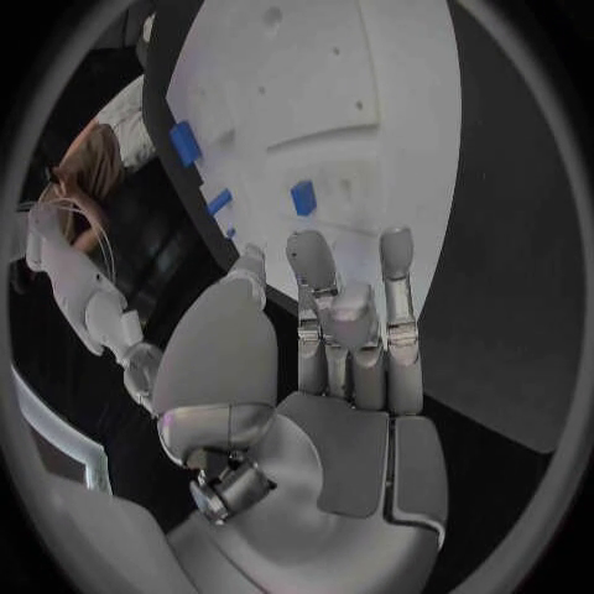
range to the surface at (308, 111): 3.7 inches
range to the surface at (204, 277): 49.6 inches
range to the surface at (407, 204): 4.0 inches
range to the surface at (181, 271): 42.3 inches
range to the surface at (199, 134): 7.4 inches
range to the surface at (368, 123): 3.0 inches
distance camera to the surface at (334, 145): 4.2 inches
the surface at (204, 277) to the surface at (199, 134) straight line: 49.3 inches
